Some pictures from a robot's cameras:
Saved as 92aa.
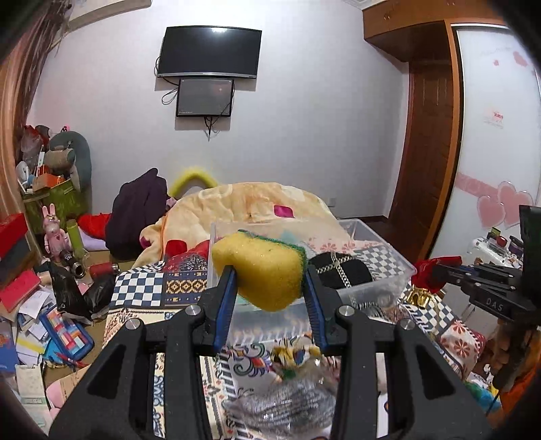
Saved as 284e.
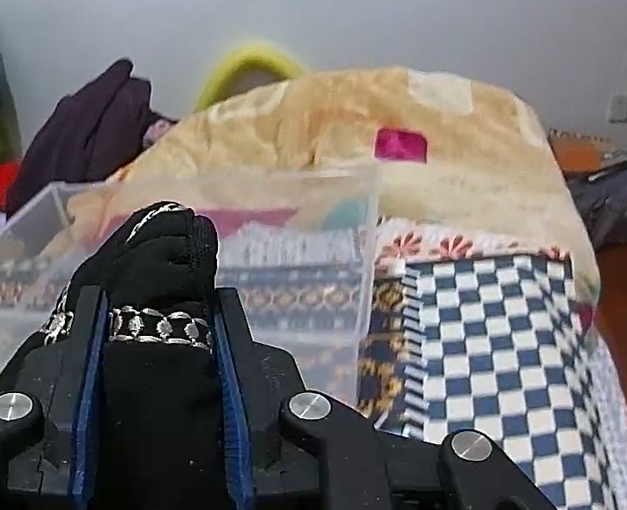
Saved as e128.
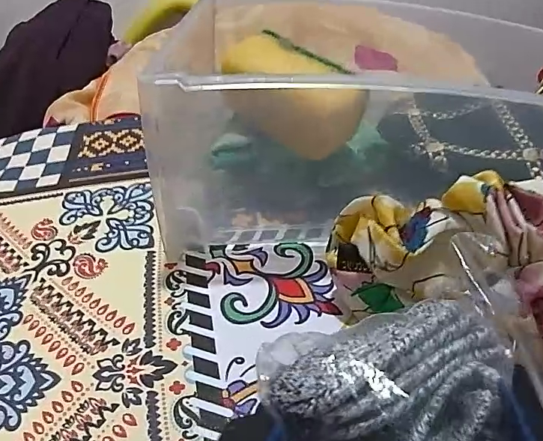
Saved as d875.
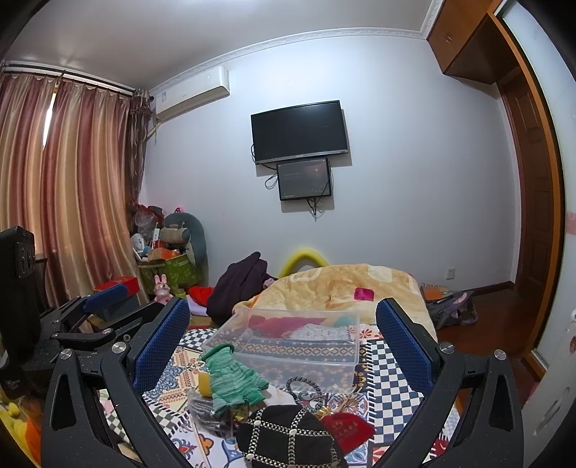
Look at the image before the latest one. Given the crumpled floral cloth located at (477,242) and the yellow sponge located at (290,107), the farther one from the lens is the yellow sponge.
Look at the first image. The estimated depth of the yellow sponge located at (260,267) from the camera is 0.10m.
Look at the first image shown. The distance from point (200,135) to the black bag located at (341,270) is 1.47m.
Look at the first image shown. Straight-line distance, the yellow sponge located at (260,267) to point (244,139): 1.56m.
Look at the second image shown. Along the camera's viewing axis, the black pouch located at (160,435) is 0.09m out.
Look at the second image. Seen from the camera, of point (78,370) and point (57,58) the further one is point (57,58).
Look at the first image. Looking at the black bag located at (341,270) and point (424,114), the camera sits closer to the black bag located at (341,270).
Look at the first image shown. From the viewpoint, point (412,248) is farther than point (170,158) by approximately 0.50m.
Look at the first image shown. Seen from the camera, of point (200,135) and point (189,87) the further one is point (200,135).
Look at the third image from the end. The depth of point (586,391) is 0.29m.
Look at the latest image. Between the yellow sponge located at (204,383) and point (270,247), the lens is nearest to the yellow sponge located at (204,383).
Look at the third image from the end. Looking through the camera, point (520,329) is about 0.32m away.
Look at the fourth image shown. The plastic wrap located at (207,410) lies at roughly 0.24m from the camera.
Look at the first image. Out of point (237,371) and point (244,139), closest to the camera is point (237,371).
